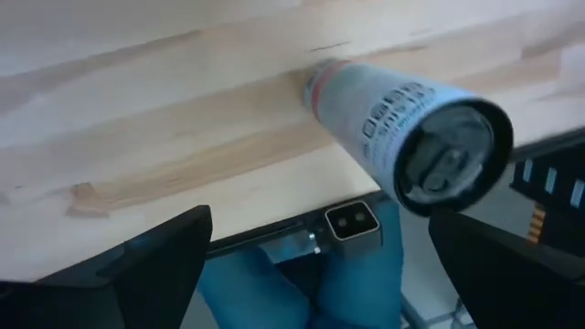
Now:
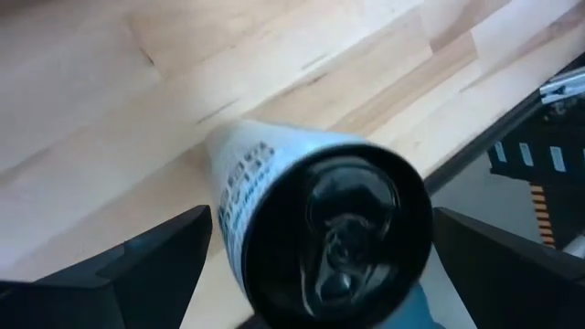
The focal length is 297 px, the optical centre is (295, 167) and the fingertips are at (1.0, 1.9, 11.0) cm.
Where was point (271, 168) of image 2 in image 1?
[435, 99]
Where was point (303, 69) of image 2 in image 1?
[410, 36]
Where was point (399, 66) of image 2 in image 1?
[488, 60]
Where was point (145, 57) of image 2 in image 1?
out of view
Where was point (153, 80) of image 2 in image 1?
[292, 5]
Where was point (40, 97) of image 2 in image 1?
out of view
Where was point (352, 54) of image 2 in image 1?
[454, 36]
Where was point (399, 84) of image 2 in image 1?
[482, 76]
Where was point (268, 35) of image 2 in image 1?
out of view
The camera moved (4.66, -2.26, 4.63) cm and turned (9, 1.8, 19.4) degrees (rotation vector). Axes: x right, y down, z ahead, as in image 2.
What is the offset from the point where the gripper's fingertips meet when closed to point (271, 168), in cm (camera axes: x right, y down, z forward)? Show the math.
In image 1: (435, 99)
Lens distortion: small
With the camera's turn undone = (435, 99) rotated by (-9, -1.8, -19.4) degrees = (398, 108)
Parallax in x = 398 - 271 = 127 px
Pixels from centre = 398 - 295 = 103 px
Depth = (focal length * move right - pixels from centre * move ahead) / parallax = (297 * 4.66 - 103 * 4.63) / 127 = (1384.02 - 476.89) / 127 = 907.13 / 127 = 7.1 cm
Right of the camera = (x - centre x) * depth / focal length = (271 - 295) * 7.1 / 297 = -0.6 cm
Down from the camera = (y - centre y) * depth / focal length = (168 - 167) * 7.1 / 297 = 0.0 cm
Offset = (right, down, depth) - fingertips = (-0.6, 0.0, 7.1) - (1.0, 1.9, 11.0) = (-1.6, -1.9, -3.9) cm
Would closing now pinch that exact spot? no
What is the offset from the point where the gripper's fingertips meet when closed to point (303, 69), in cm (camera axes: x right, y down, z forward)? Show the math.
In image 1: (410, 36)
Lens distortion: small
With the camera's turn undone = (410, 36) rotated by (-9, -1.8, -19.4) degrees = (354, 62)
Parallax in x = 354 - 303 = 51 px
Pixels from centre = 354 - 295 = 59 px
Depth = (focal length * move right - pixels from centre * move ahead) / parallax = (297 * 4.66 - 59 * 4.63) / 51 = (1384.02 - 273.17) / 51 = 1110.85 / 51 = 21.8 cm
Right of the camera = (x - centre x) * depth / focal length = (303 - 295) * 21.8 / 297 = 0.6 cm
Down from the camera = (y - centre y) * depth / focal length = (69 - 167) * 21.8 / 297 = -7.2 cm
Offset = (right, down, depth) - fingertips = (0.6, -7.2, 21.8) - (1.0, 1.9, 11.0) = (-0.4, -9.1, 10.8) cm
Would closing now pinch that exact spot? no
